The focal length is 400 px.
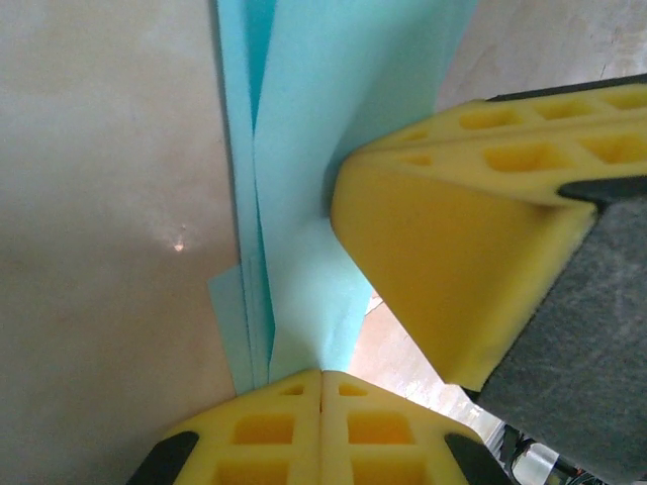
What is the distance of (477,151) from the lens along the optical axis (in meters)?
0.063

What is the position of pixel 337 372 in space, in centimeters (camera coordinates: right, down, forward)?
(0.5, 2.8, 8.8)

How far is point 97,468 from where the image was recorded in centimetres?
6.0

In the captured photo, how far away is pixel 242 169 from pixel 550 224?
0.139 feet

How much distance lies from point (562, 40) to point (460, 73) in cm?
6.6

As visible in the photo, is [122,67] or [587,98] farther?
[587,98]

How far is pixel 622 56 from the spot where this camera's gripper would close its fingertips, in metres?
0.214

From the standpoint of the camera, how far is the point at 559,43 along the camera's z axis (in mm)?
132

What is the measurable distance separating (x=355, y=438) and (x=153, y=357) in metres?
0.038

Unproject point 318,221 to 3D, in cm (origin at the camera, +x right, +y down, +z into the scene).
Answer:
(0.0, -0.5, 7.7)

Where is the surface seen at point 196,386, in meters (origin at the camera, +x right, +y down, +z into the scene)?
(-0.021, 0.025, 0.069)

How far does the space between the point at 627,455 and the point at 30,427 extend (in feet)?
0.278

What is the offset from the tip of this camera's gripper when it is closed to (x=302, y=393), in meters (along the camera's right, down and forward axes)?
(-0.004, -0.005, -0.015)

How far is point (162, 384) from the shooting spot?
0.064 metres

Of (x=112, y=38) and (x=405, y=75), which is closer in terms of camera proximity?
(x=112, y=38)

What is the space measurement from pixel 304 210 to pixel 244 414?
3.8 centimetres

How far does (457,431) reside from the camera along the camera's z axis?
0.211 feet

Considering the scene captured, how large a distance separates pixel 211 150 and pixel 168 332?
0.029m

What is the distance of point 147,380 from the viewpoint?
0.062 meters

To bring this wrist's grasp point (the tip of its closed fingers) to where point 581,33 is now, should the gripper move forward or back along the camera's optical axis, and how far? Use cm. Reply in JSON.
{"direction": "forward", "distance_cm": 4.9}

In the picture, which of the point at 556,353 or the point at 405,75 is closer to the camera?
the point at 556,353

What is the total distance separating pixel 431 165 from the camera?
61 millimetres

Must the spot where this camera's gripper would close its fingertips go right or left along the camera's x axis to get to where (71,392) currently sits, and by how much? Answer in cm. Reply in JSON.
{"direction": "left", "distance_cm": 3.4}

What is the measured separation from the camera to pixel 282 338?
8.1 cm

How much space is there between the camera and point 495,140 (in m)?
0.064
